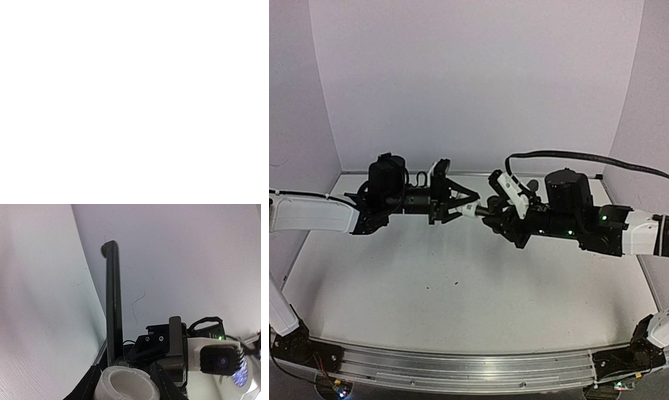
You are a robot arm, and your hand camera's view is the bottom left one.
- distance between the spot at <159, 225> and the faucet at <113, 306> (mm): 532
- the faucet at <113, 306> observed depth (mm): 170
- point-to-point distance the spot at <199, 296>–the spot at <150, 293> (mm): 244
- depth of the spot at <159, 225> (mm): 548
